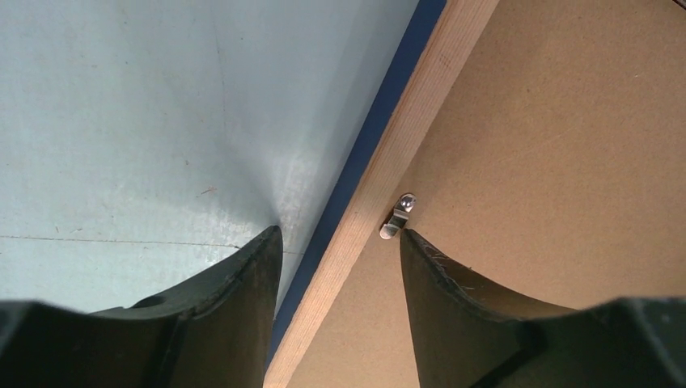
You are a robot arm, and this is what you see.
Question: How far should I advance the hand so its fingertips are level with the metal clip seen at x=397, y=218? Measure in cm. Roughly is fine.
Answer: Close to 1 cm.

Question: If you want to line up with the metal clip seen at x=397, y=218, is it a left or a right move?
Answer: Right!

